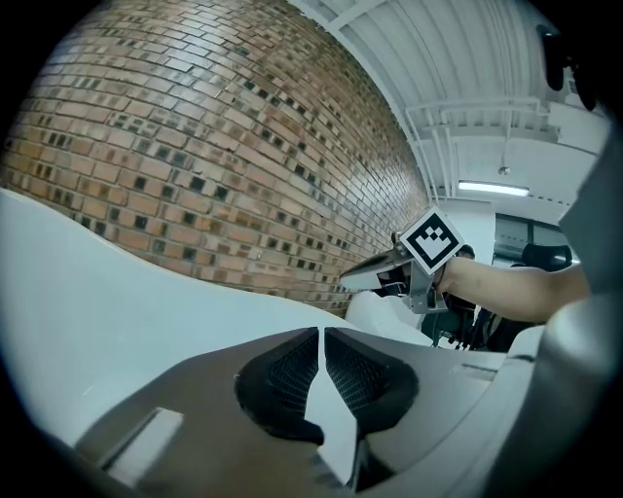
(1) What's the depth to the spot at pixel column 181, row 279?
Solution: 39.2 centimeters
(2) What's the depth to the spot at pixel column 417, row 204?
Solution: 189.9 centimeters
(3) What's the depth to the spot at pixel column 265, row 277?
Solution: 63.7 centimeters
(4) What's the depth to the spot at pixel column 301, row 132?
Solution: 59.8 centimeters
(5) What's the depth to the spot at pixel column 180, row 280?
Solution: 38.7 centimeters
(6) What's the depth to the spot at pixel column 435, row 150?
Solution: 158.9 centimeters
